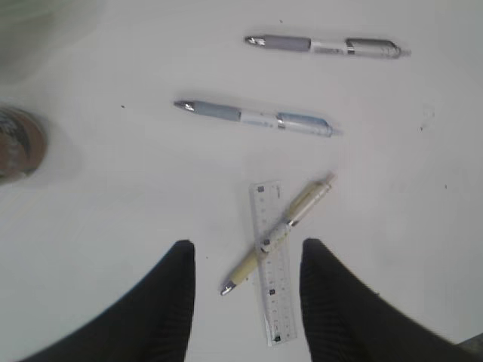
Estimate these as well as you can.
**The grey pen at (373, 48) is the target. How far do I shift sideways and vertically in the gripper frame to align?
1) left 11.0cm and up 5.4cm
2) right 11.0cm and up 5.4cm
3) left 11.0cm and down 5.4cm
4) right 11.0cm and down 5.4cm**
2

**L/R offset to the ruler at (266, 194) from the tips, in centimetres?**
Right 1.8cm.

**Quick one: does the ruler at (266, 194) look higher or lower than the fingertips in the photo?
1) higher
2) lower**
1

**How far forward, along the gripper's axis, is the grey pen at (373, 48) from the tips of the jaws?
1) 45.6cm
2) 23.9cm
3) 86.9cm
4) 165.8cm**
2

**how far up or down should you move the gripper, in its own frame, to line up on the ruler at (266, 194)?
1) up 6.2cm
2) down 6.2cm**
2

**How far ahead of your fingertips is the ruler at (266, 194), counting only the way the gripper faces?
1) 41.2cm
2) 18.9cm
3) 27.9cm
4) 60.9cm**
2

